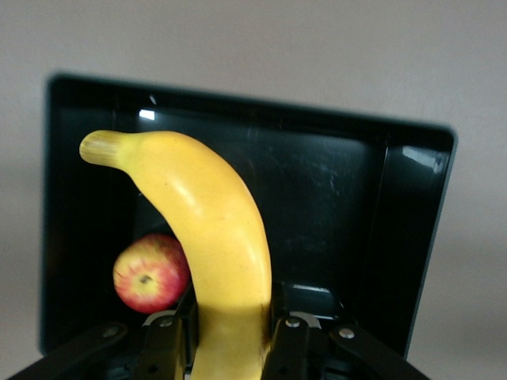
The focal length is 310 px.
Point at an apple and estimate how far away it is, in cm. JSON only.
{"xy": [150, 271], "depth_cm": 28.8}
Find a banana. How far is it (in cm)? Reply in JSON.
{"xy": [208, 207], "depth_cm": 12.3}
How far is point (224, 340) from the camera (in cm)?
12.9
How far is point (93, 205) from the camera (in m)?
0.31
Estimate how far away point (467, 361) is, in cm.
38.3
